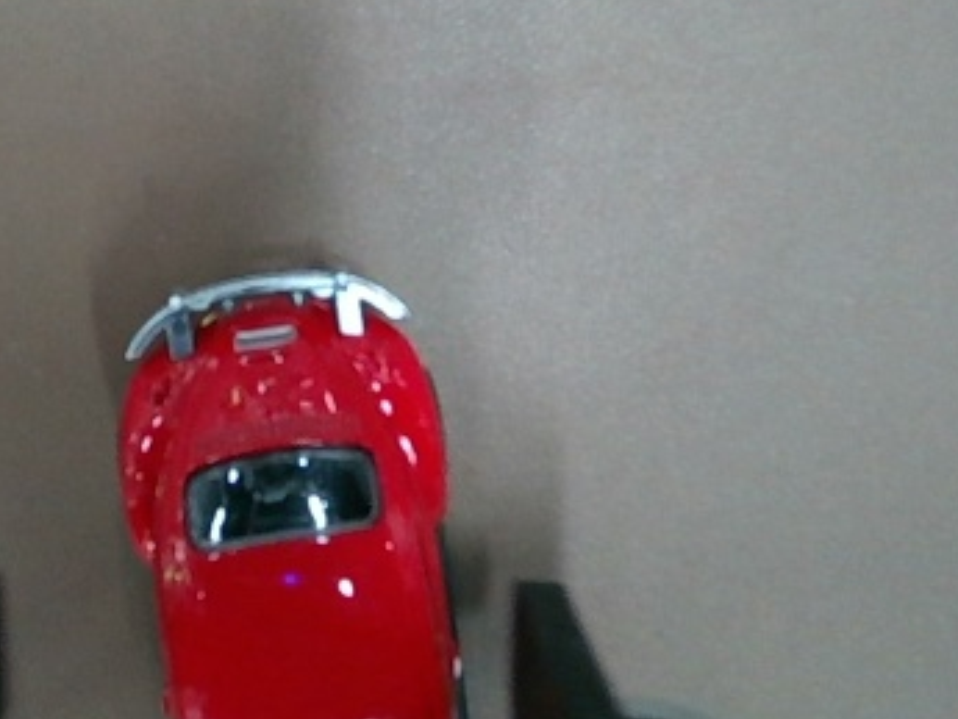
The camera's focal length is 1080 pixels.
Euclidean distance to the glossy red toy at (298, 634) from fingertips - 1.3 inches.
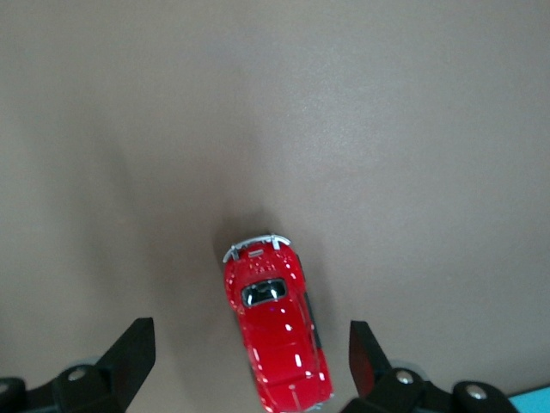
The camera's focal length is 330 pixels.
Euclidean distance to the red beetle toy at (275, 331) from fingertips - 0.6 inches.
